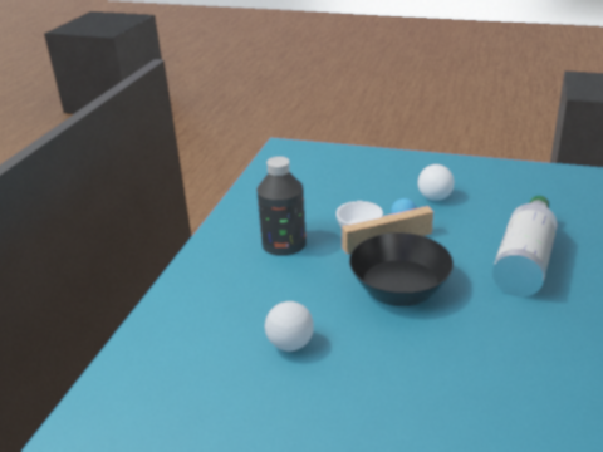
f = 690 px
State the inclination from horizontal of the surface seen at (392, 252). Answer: 59°.
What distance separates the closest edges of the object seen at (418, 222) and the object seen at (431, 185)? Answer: 6.7 cm.
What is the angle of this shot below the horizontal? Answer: 32°.
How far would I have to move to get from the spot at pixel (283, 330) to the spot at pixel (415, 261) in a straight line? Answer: 25.1 cm.
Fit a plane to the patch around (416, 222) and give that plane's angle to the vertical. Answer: 1°.
